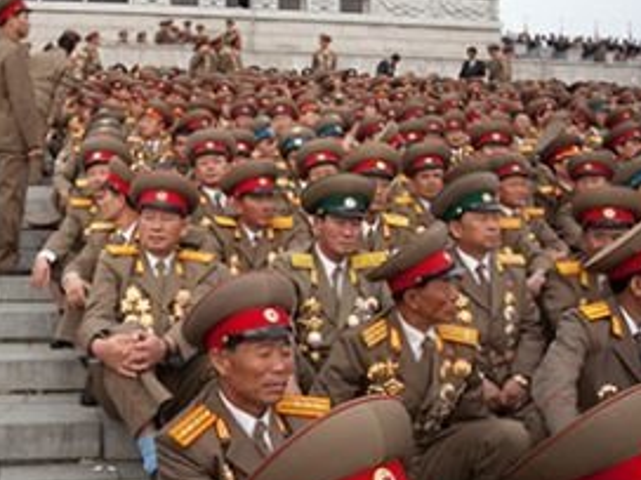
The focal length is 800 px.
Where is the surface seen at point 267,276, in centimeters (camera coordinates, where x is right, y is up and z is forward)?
(-25, -16, 353)

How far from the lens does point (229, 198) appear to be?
723 centimetres

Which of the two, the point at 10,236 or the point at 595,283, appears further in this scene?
the point at 10,236

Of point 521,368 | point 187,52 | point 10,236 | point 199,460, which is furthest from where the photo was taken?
point 187,52

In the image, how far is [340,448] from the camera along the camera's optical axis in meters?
2.29

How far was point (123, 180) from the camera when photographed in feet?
20.8

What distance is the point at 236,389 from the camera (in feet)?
11.5

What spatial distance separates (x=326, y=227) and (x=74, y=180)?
12.6ft

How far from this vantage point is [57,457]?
4.50 metres

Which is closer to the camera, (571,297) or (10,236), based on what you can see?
(571,297)

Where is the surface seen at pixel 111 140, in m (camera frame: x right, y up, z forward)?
(-1.98, 0.95, 7.38)

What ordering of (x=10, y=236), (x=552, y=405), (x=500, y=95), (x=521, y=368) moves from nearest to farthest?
(x=552, y=405) < (x=521, y=368) < (x=10, y=236) < (x=500, y=95)

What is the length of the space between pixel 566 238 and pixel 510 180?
1.44 meters

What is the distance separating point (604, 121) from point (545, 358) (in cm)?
1132

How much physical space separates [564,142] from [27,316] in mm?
7219

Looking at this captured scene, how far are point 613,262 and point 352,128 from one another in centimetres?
738

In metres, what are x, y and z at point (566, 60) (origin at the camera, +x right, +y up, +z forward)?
(8.59, 6.62, 32.18)

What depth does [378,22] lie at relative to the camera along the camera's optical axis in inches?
1275

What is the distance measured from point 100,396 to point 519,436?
7.59 feet

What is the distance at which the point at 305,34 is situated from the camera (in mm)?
31322

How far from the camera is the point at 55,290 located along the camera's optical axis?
20.2 ft

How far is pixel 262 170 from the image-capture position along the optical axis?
6682mm
